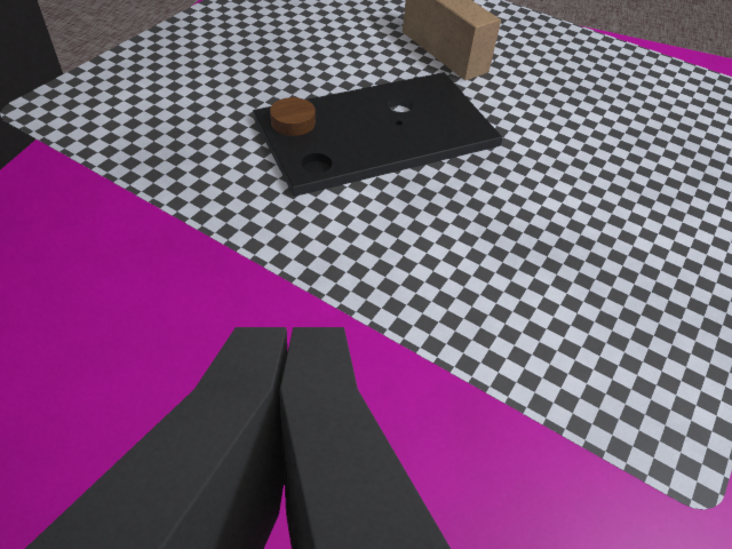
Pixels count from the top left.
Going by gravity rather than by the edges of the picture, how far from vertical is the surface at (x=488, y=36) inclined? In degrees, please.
0

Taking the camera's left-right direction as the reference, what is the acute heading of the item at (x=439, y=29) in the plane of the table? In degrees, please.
56

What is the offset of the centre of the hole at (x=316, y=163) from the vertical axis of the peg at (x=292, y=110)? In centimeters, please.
4.6

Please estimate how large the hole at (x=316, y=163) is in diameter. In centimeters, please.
2.0

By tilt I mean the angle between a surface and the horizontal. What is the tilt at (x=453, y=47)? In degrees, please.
90

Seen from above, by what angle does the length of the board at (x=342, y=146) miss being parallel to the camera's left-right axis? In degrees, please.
24

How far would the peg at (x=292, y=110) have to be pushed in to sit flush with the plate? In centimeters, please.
1.0

